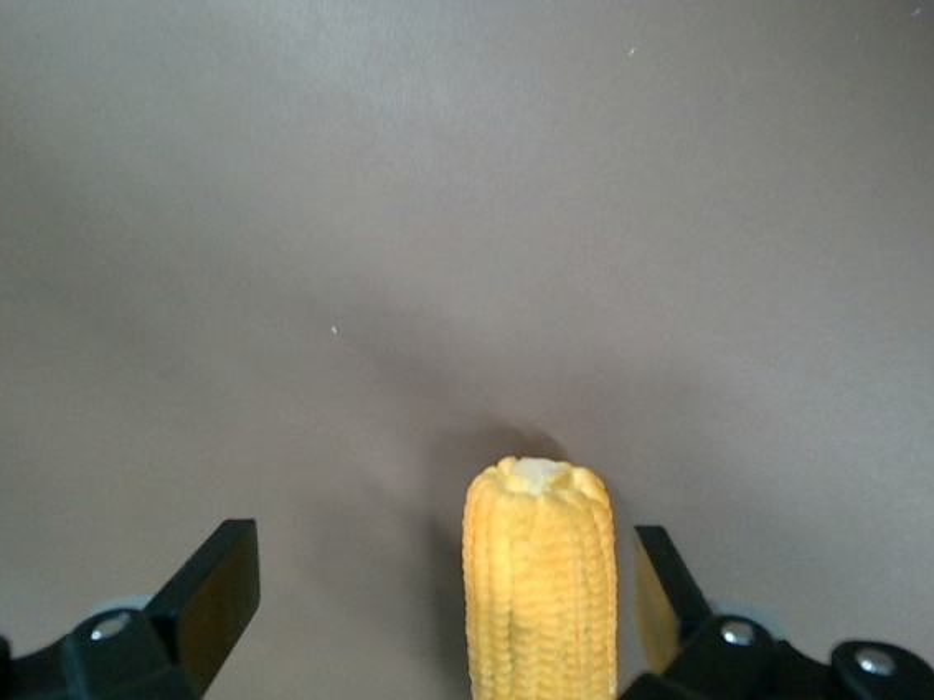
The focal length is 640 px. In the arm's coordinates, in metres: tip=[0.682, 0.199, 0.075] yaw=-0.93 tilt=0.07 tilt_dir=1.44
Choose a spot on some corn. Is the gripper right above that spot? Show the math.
Corn: at (538, 517)
Where the gripper would land: (472, 450)
Error right in the image ≈ 0.024 m
Error up in the image ≈ -0.010 m
Image right, in the arm's axes = (cos(yaw), sin(yaw)) = (cos(-0.93), sin(-0.93)) = (0.598, -0.802)
Image up, in the arm's axes = (-sin(yaw), cos(yaw)) = (0.802, 0.598)
Move = error right × image right + error up × image up = 0.024 × (0.598, -0.802) + (-0.010) × (0.802, 0.598) = (0.006, -0.025) m
Target = tip + move = (0.682, 0.199) + (0.006, -0.025) = (0.688, 0.174) m
Distance to move = √(0.006² + (-0.025)²) = 0.026 m
Lined up (within 0.02 m)? 0.026 ≥ 0.02, so no
